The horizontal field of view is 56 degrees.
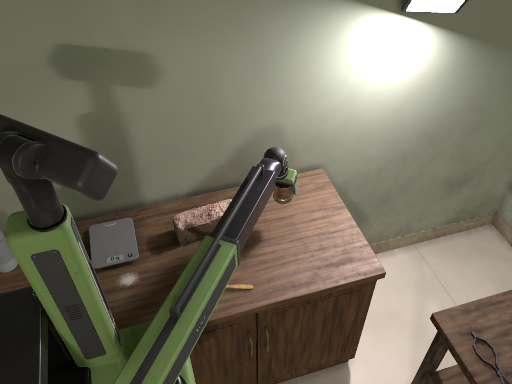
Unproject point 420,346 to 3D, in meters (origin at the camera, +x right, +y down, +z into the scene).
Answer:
(0.812, 0.763, 2.387)

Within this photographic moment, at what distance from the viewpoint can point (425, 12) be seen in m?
1.78

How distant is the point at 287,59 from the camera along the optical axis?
173.9 centimetres

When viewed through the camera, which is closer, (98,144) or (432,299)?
(98,144)

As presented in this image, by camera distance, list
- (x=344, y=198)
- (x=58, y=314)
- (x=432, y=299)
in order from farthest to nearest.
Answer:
1. (x=432, y=299)
2. (x=344, y=198)
3. (x=58, y=314)

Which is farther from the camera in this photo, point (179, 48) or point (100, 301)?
point (179, 48)

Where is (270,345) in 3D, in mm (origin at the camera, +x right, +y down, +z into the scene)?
(57, 608, 1913)

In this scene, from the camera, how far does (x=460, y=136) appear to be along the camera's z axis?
2320mm

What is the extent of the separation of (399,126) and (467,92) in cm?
33.0

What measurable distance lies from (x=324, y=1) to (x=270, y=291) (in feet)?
3.31

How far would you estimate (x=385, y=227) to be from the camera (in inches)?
104.57

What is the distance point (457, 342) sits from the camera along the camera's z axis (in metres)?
1.73

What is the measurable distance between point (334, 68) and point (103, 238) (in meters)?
1.09

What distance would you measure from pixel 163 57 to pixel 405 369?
70.44 inches

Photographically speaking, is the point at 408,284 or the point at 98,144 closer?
the point at 98,144

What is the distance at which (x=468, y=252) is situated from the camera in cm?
280.2

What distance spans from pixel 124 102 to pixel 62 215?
0.87 meters

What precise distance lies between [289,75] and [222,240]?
0.79 meters

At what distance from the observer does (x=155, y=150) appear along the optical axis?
183.8 cm

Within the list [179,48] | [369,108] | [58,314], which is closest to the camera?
[58,314]

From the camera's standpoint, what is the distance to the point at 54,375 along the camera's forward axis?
3.813 ft

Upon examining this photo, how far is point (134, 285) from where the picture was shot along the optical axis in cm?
172.2

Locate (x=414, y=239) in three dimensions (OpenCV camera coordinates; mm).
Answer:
(922, 276, 2812)
